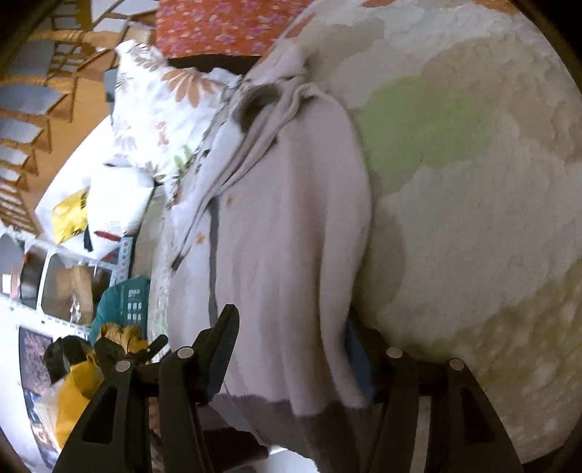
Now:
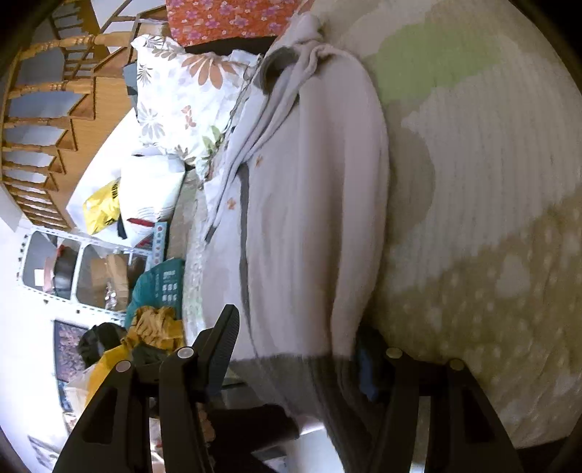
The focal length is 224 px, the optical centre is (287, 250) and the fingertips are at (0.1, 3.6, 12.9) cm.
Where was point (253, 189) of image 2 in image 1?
[223, 228]
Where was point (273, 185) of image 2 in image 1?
[245, 228]
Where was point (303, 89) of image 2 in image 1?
[283, 132]
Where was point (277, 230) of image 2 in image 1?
[248, 280]
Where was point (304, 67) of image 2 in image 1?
[286, 107]
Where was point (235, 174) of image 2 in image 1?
[205, 208]
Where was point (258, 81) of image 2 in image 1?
[236, 115]
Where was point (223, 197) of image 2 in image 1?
[192, 229]
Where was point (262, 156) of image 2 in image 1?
[234, 196]
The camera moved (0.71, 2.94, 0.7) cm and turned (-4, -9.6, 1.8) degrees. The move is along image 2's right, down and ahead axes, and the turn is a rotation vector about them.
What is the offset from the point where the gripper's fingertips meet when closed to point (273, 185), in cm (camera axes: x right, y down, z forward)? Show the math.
In image 1: (245, 228)
Lens distortion: too large to triangulate
Depth ≈ 20.2 cm
Right of the camera ≈ -1.3 cm
Down from the camera ≈ -6.1 cm
From the fingertips = (right, down, depth) − fingertips = (-1.3, -6.1, 20.2) − (0.1, 3.6, 12.9) = (-1.4, -9.7, 7.3) cm
Would closing now pinch that exact spot? no
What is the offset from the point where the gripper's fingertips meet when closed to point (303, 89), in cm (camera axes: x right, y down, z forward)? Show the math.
In image 1: (283, 132)
Lens distortion: too large to triangulate
Depth ≈ 16.6 cm
Right of the camera ≈ 1.5 cm
Down from the camera ≈ -14.7 cm
From the fingertips = (right, down, depth) − fingertips = (1.5, -14.7, 16.6) − (0.1, 3.6, 12.9) = (1.4, -18.3, 3.7) cm
Would closing now pinch that exact spot? no
